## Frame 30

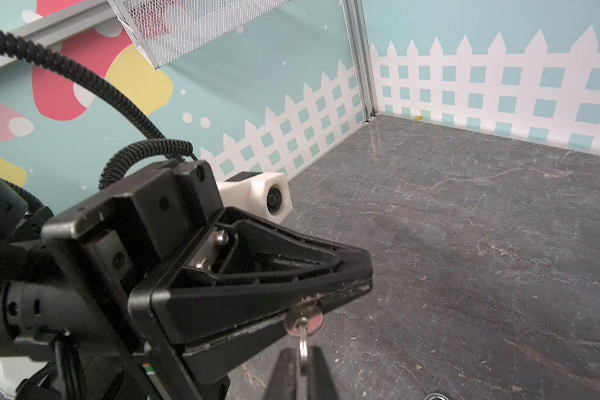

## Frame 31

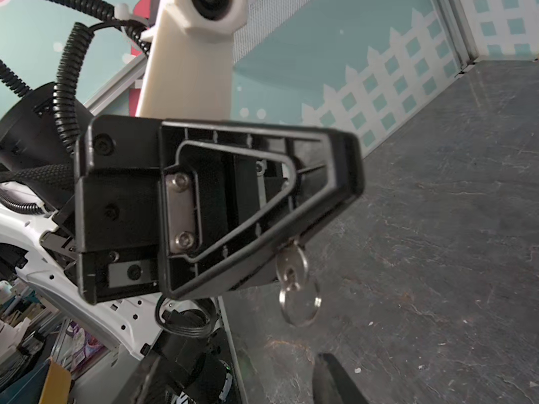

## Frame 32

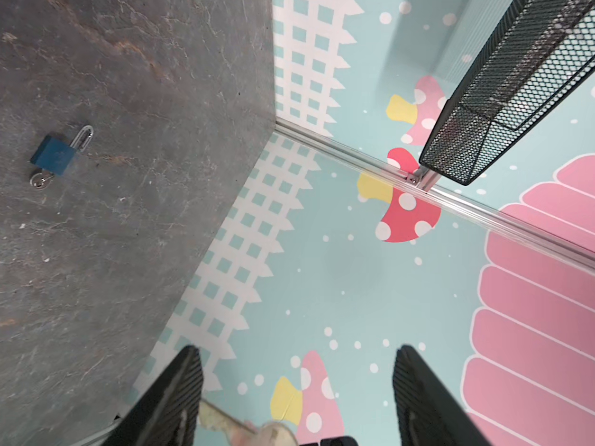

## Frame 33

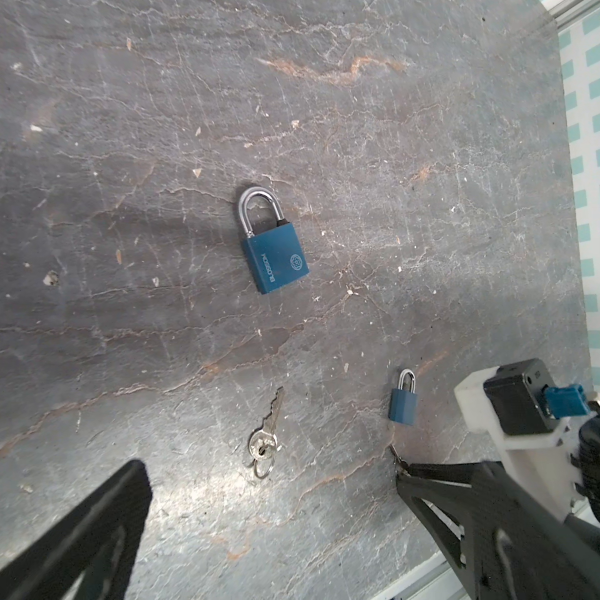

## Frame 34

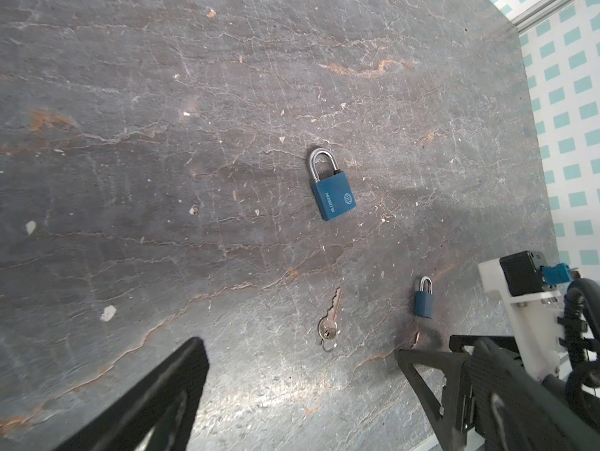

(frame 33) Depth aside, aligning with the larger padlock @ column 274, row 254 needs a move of 0.02 m to the left and 0.01 m up.
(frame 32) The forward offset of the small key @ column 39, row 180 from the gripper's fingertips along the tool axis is 0.18 m.
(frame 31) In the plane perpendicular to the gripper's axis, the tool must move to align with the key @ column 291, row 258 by 0.02 m to the right and 0.03 m up.
